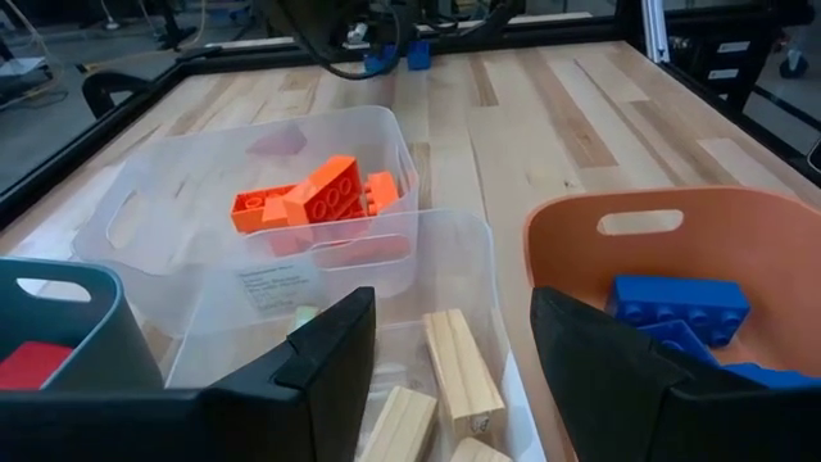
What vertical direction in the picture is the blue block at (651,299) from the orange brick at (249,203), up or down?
Down
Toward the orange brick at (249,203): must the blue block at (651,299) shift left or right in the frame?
Left
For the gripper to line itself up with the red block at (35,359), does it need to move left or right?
Left
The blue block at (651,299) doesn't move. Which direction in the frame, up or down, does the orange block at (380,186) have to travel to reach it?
Down
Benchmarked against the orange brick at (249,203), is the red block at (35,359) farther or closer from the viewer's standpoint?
Closer
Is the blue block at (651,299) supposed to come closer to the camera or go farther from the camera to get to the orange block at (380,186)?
Farther
